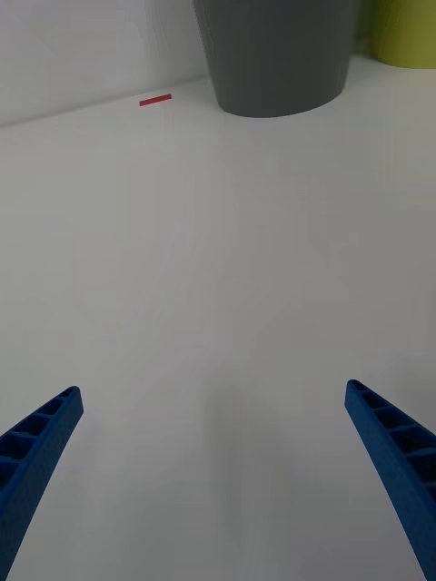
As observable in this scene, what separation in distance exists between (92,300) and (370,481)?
20.0 centimetres

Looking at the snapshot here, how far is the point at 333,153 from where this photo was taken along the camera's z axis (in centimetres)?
32.7

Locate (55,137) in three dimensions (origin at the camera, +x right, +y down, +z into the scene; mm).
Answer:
(-212, -205, 468)

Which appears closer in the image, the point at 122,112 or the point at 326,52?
the point at 326,52

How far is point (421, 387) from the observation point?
0.174 m

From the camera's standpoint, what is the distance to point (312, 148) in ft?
1.115

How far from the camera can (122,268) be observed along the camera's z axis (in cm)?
27.0

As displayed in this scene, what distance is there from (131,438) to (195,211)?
18.9 cm

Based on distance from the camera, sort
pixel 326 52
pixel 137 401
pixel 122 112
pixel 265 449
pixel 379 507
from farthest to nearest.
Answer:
pixel 122 112 > pixel 326 52 > pixel 137 401 > pixel 265 449 > pixel 379 507

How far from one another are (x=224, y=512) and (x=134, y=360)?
3.79 inches

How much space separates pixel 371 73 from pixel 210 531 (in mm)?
499

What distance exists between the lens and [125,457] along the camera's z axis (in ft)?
0.578

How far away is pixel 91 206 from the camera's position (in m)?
0.337

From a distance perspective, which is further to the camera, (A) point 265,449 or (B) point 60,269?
(B) point 60,269

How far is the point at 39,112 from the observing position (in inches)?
20.40

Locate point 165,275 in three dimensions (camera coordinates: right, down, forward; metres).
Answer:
(-0.037, -0.012, 0.257)

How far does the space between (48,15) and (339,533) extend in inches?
23.42

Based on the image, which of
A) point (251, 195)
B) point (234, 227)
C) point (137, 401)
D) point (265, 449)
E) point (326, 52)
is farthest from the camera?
point (326, 52)

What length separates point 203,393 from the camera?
0.630 ft

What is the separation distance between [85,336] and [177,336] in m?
0.063

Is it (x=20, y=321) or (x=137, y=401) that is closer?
(x=137, y=401)

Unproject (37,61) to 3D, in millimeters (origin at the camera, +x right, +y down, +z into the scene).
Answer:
(-240, -310, 473)

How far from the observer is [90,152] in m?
0.418
